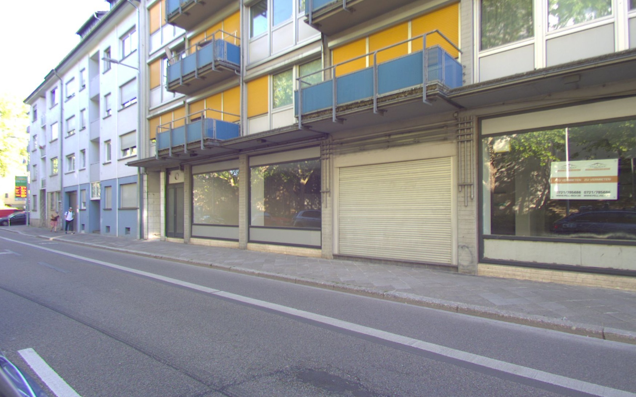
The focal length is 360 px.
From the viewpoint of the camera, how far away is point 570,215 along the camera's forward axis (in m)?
18.3

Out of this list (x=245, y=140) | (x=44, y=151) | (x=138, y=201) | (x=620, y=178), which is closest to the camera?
(x=620, y=178)

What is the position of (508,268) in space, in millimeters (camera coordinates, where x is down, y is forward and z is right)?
(1390, 7411, 3885)

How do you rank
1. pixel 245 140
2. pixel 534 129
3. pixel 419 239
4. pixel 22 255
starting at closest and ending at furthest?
pixel 534 129 < pixel 419 239 < pixel 245 140 < pixel 22 255

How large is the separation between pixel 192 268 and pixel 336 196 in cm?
457

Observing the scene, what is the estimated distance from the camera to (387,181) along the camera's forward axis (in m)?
9.37

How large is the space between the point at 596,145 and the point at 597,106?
5946 millimetres

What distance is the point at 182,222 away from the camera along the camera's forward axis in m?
16.1

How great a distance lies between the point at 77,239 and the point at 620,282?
2432 cm

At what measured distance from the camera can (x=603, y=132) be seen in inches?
295

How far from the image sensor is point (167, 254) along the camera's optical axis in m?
12.9

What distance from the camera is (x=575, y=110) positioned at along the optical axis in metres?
6.77

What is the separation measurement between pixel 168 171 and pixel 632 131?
649 inches

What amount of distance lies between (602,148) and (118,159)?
2268cm

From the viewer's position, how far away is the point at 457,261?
8117 mm

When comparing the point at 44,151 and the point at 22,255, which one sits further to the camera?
the point at 44,151

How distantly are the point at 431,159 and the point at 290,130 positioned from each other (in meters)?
3.90

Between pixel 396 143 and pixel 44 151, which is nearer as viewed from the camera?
pixel 396 143

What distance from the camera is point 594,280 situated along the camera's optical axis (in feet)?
21.4

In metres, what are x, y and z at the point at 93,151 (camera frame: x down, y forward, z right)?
(-3.15, 24.78, -15.40)

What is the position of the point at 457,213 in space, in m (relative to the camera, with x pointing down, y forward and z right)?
(0.31, 8.15, 3.12)

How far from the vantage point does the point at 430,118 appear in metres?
8.55
